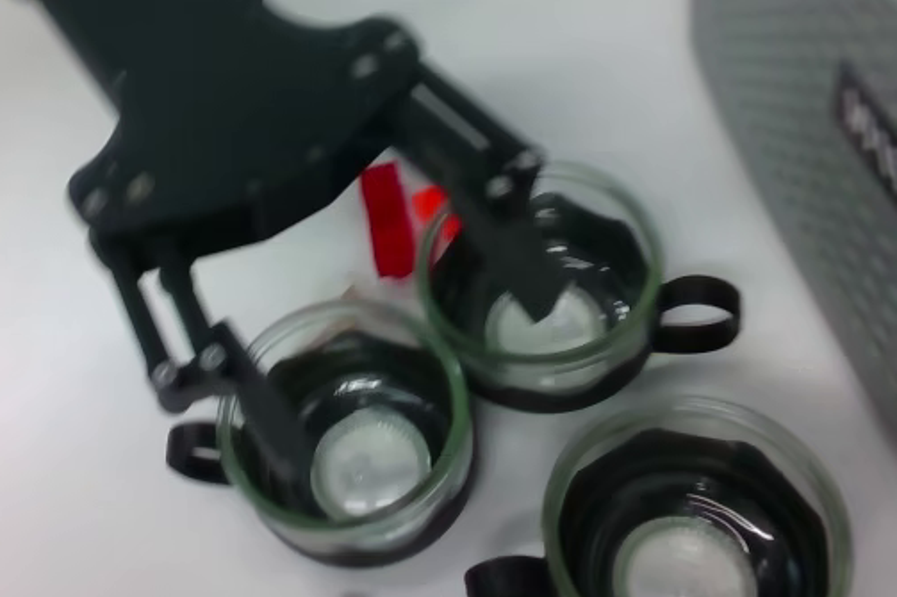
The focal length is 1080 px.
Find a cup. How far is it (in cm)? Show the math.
Position in the image: (375, 391)
Edges: (275, 532), (415, 321)
Size in pixels = √((415 - 275)² + (532 - 321)²) = 253 px
Actual size ≈ 7.6 cm
Distance from the camera = focal length · actual size / size in pixels = 1080 · 7.6 / 253 = 32.4 cm
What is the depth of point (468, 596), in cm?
29.9
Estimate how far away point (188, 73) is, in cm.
26.7
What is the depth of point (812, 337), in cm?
34.4
